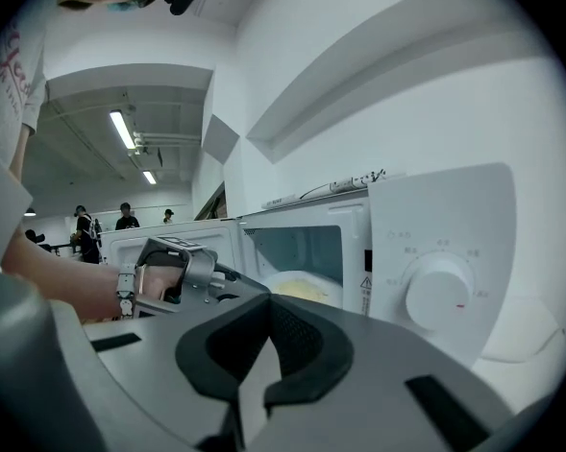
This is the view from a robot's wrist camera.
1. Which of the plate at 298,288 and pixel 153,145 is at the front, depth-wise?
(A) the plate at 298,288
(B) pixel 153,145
A
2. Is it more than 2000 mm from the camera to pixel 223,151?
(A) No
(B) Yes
A
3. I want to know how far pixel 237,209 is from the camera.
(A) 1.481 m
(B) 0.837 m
B
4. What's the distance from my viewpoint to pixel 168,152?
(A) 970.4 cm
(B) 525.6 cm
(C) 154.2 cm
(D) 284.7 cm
D
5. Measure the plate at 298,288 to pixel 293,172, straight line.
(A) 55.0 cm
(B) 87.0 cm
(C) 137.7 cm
A
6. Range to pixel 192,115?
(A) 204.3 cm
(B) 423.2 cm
A
